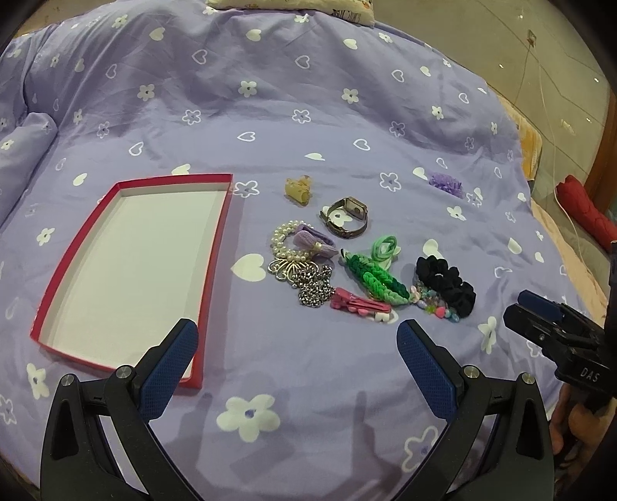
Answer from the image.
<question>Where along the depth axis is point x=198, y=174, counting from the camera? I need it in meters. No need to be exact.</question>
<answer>0.32 meters</answer>
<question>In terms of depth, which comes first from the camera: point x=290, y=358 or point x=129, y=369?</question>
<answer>Point x=129, y=369</answer>
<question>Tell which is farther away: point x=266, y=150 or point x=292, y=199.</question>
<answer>Point x=266, y=150</answer>
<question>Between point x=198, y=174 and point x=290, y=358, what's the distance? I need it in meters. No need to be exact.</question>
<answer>0.29 meters</answer>
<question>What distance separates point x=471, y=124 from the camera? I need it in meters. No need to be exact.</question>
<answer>0.48 meters</answer>
